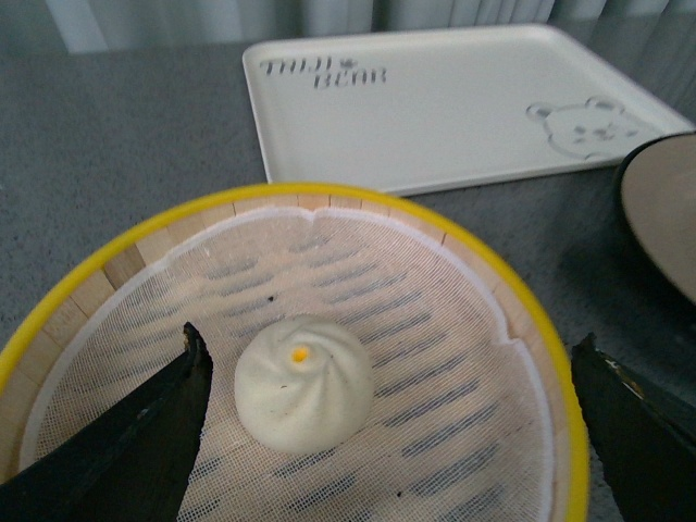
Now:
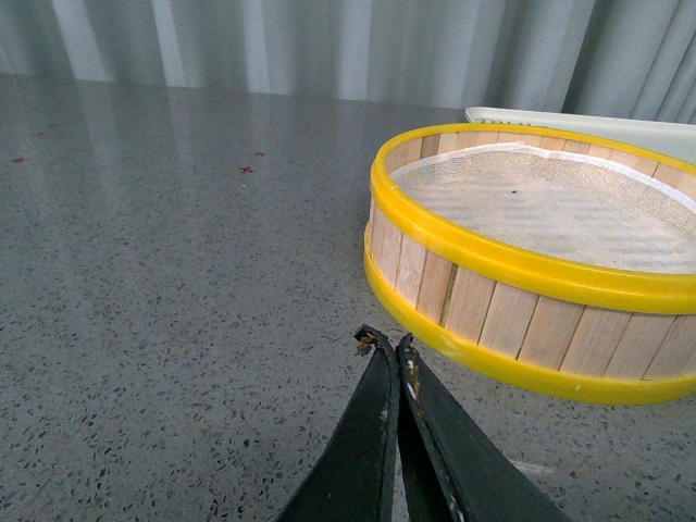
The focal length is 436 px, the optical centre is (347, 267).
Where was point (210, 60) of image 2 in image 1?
out of view
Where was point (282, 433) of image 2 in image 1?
out of view
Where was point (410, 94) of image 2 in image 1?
[173, 28]
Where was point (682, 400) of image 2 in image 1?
out of view
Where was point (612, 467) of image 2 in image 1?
out of view
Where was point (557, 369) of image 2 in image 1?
out of view
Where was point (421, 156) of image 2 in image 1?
[113, 285]
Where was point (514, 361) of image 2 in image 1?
out of view
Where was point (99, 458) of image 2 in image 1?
out of view
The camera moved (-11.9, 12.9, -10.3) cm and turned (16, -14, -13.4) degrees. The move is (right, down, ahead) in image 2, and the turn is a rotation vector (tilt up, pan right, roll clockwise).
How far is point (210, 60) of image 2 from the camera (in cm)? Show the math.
Same point in image 1: out of view, so can't triangulate
Depth ≈ 68.9 cm
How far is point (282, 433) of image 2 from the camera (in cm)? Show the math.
Same point in image 1: out of view, so can't triangulate
Depth ≈ 16.8 cm
